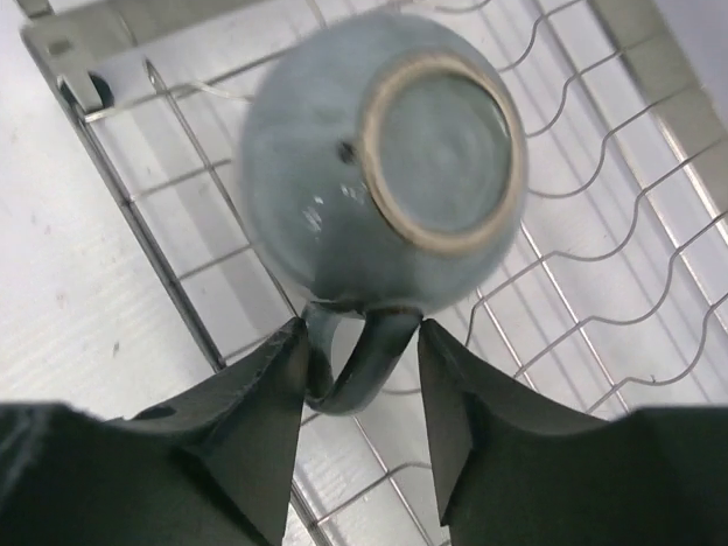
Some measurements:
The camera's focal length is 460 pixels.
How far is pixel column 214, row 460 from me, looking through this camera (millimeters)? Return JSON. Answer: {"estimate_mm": 62}
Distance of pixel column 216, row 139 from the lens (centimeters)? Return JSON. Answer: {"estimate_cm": 24.5}
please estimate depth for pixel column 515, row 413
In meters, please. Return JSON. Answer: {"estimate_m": 0.074}
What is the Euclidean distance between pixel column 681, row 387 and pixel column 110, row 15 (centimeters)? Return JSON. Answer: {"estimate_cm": 37.7}
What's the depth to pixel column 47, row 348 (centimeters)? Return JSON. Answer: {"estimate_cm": 20.8}
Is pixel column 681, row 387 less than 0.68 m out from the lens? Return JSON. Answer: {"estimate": true}
